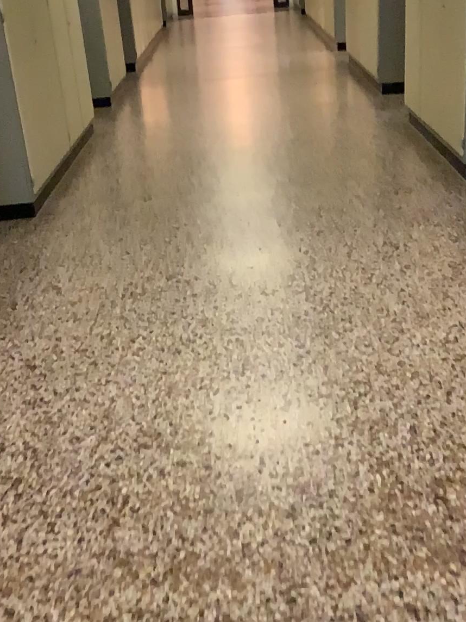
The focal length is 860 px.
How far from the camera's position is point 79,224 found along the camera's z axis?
16.4ft

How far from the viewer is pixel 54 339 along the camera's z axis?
11.9ft

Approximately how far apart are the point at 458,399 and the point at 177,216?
8.29ft

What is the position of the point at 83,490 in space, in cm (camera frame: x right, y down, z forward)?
(-45, 53, 258)

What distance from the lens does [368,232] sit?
4526mm

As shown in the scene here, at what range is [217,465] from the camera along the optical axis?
265 cm

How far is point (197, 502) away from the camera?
8.14 ft

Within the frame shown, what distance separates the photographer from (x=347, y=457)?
8.62 ft

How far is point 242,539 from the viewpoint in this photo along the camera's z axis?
2.30 metres

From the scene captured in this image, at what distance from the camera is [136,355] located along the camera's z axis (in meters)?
3.41

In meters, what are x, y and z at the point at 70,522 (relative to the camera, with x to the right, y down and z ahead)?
(-0.46, 0.60, 2.43)

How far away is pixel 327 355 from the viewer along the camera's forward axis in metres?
3.27

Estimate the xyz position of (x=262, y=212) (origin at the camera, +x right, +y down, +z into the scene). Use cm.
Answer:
(17, -56, 496)
